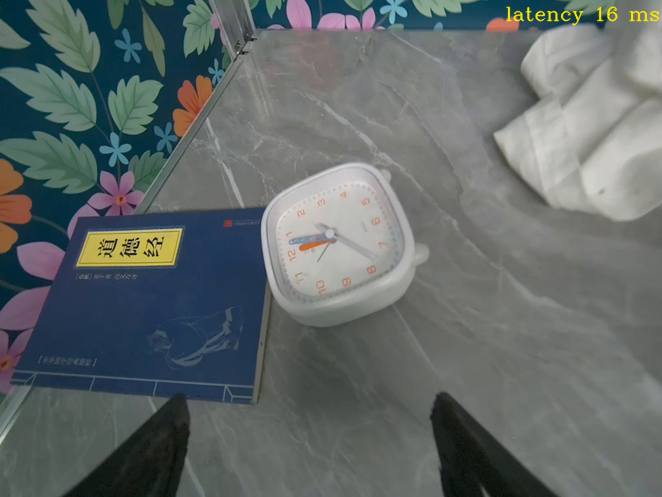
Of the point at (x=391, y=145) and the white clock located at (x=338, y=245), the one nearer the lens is the white clock located at (x=338, y=245).
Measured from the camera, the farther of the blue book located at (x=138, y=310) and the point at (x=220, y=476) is the blue book located at (x=138, y=310).
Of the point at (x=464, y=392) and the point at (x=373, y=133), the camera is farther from the point at (x=373, y=133).
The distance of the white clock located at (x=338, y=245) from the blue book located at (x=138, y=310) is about 155 mm.
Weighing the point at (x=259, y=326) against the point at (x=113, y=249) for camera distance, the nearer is the point at (x=259, y=326).
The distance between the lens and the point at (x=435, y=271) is 196 mm.
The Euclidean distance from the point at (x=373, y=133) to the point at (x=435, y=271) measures 137 mm.
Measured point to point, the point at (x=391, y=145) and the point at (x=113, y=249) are 254 mm apart.
